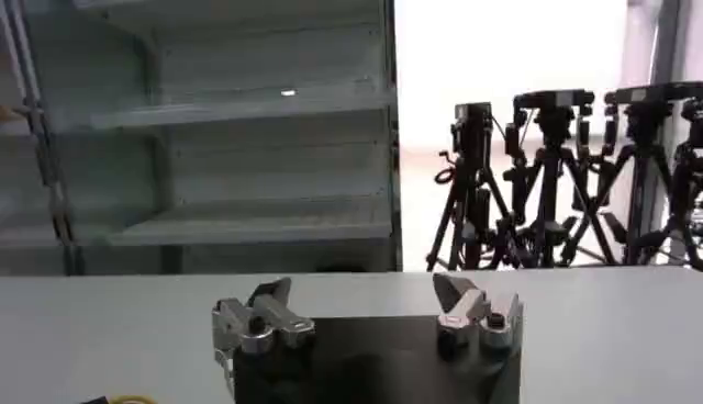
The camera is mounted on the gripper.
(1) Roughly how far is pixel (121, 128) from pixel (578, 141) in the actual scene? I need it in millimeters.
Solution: It's about 1517 mm.
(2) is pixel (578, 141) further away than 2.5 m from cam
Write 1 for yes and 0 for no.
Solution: 0
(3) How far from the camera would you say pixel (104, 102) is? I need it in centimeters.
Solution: Approximately 117.0 cm.
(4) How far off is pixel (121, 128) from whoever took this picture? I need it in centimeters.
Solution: Maybe 120.2 cm.
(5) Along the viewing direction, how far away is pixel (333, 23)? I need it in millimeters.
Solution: The depth is 1312 mm.
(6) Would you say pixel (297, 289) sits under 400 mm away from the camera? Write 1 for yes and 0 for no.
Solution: 0
